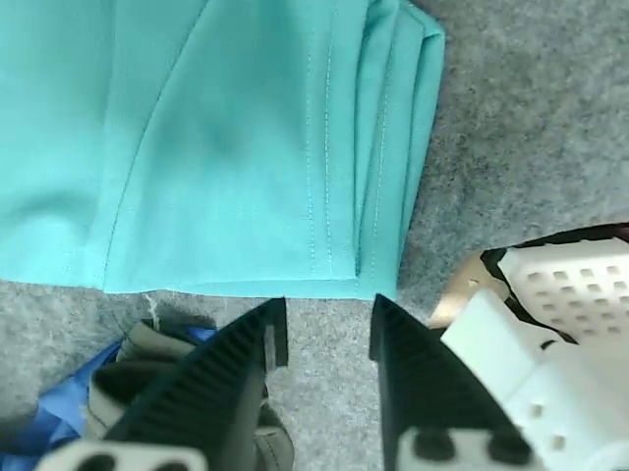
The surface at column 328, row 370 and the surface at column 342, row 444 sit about 5 cm from each other.
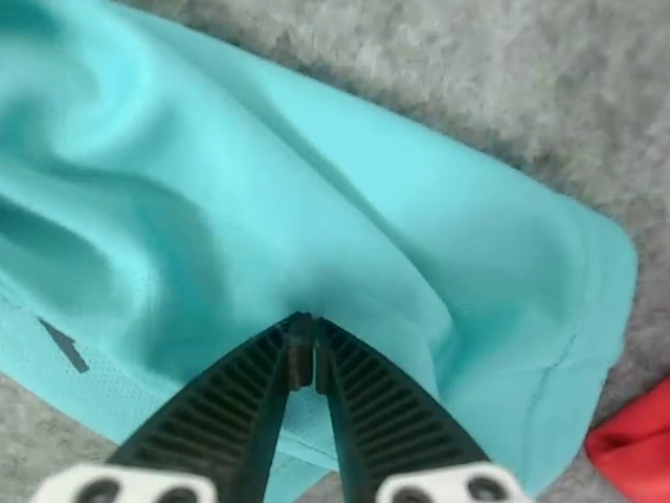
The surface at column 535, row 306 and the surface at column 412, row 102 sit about 6 cm from each other.
